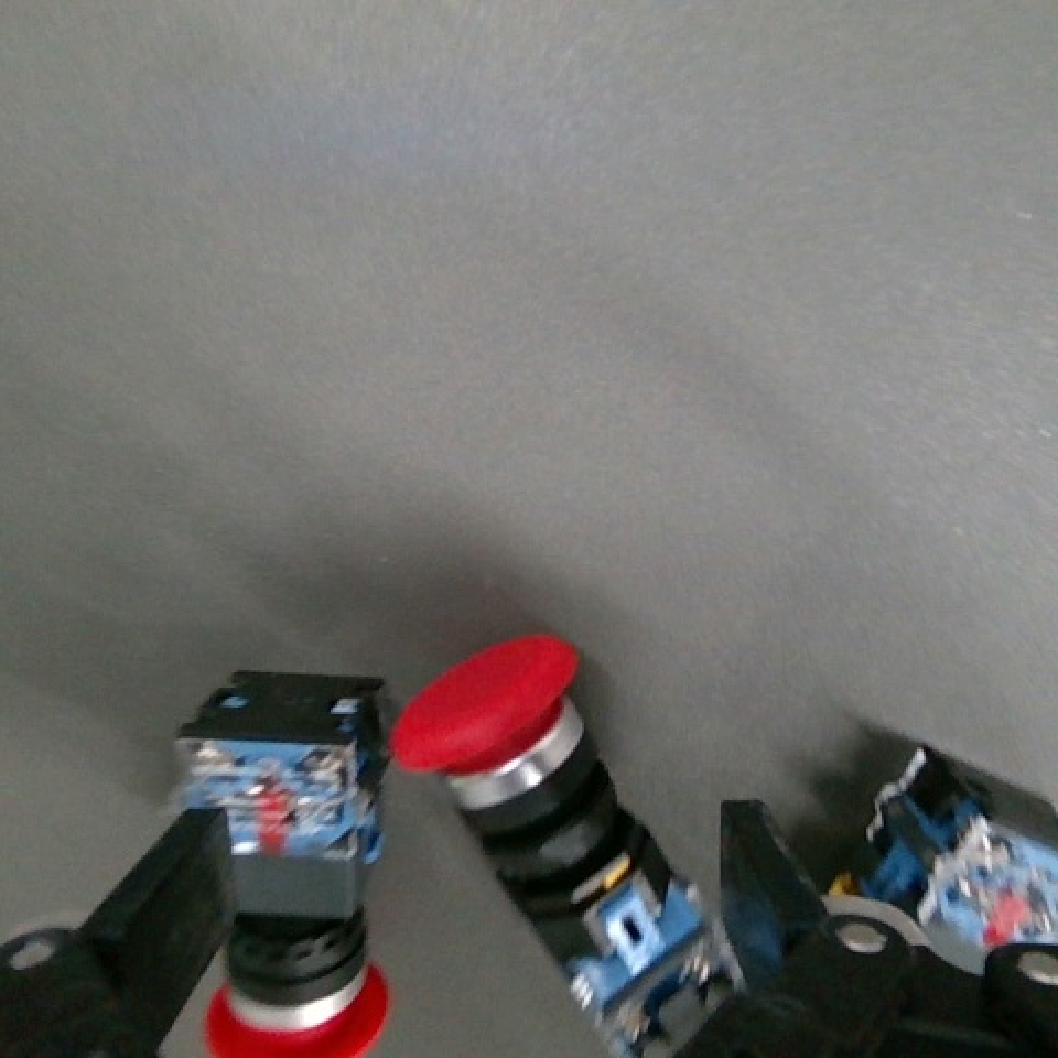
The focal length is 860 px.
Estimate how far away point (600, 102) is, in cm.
14.7
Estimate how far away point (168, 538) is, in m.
0.173
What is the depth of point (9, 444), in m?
0.169
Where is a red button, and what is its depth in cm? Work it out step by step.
Pixel: (494, 704)
Edge pixels: (400, 763), (576, 657)
Span in pixels = √((576 - 400)² + (763 - 657)²) = 205 px
Actual span ≈ 3.7 cm
Distance = focal length × actual span / span in pixels = 860 × 3.7 / 205 = 15.5 cm
